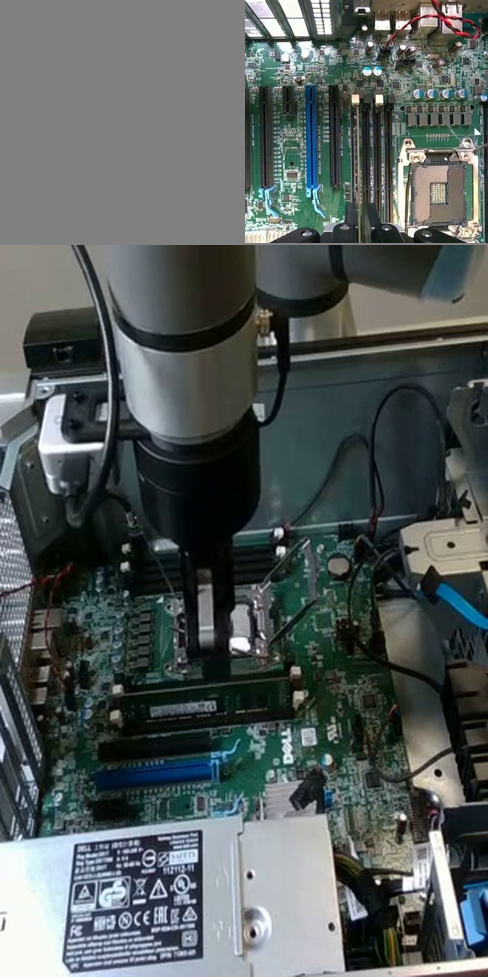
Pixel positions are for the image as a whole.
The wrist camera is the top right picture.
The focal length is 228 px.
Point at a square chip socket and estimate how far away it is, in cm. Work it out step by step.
Position in the image: (439, 191)
Endpoints: (437, 162), (437, 225)
Size in the image = 225 − 162 = 63 px
True size ≈ 5.8 cm
Depth = focal length × true size ÷ size in the image = 228 × 5.8 ÷ 63 = 21.0 cm
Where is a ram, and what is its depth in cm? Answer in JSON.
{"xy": [358, 157], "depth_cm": 19.0}
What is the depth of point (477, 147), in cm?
20.7
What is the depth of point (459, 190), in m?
0.209
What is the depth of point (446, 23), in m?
0.110
